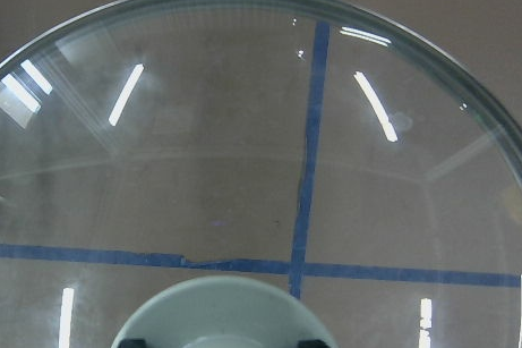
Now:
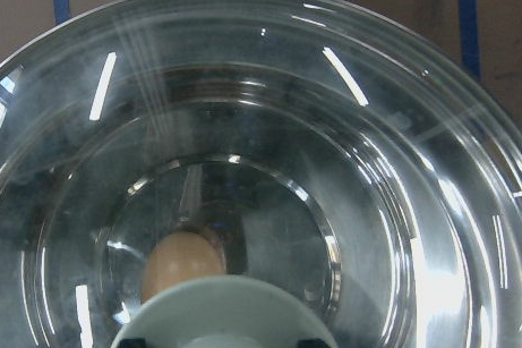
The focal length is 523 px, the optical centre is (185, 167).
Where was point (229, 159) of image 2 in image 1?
out of view
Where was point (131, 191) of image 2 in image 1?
out of view
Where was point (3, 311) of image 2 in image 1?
out of view
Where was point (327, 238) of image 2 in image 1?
out of view
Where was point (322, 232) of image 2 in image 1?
out of view
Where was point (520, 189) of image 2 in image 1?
out of view
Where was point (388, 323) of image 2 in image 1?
out of view
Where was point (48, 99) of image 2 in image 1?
out of view
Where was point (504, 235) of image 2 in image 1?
out of view
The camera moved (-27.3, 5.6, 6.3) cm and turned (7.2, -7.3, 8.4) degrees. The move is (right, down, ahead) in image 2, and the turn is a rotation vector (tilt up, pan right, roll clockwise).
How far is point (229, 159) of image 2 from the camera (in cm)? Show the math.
Match in image 1: out of view, so can't triangulate
Estimated depth ≈ 25.7 cm
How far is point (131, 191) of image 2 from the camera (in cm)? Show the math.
Match in image 1: out of view, so can't triangulate
Estimated depth ≈ 26.0 cm
